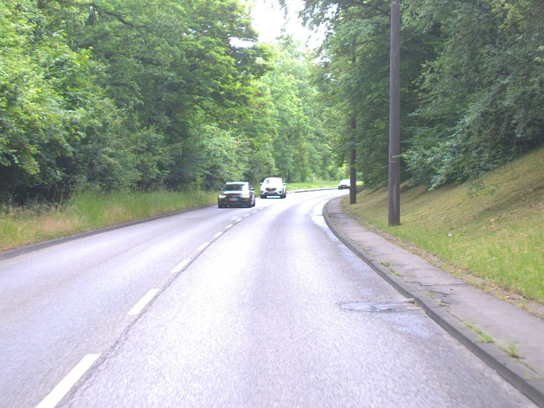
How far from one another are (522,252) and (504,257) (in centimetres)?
29

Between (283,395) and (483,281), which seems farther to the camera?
(483,281)

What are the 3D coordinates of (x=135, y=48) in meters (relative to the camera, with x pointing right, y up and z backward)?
(-5.50, 6.27, -48.33)

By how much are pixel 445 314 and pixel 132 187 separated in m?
37.7

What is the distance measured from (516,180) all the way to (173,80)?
115 feet

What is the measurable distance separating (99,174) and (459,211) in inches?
589

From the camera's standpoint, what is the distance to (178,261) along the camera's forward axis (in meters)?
22.1

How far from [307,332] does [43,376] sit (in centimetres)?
358

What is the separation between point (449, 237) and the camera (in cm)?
2526

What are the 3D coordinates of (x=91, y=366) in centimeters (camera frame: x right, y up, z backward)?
(-147, -132, -973)

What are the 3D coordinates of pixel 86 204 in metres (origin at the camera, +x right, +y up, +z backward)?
(-5.33, -0.02, -34.35)

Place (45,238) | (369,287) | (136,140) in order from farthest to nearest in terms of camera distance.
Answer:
(136,140)
(45,238)
(369,287)

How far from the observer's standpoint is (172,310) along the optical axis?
14.1 meters

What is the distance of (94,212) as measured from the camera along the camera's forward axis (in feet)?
110

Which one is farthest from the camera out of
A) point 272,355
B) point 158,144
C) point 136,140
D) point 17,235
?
point 158,144

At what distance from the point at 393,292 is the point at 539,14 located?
25.8 feet

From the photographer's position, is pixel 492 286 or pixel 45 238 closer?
pixel 492 286

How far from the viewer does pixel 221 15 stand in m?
62.9

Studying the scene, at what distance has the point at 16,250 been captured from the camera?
22559 mm

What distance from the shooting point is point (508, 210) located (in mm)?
27186

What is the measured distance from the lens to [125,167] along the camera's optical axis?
4558 centimetres

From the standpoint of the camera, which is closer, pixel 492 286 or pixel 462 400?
pixel 462 400

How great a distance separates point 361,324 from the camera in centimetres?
1276
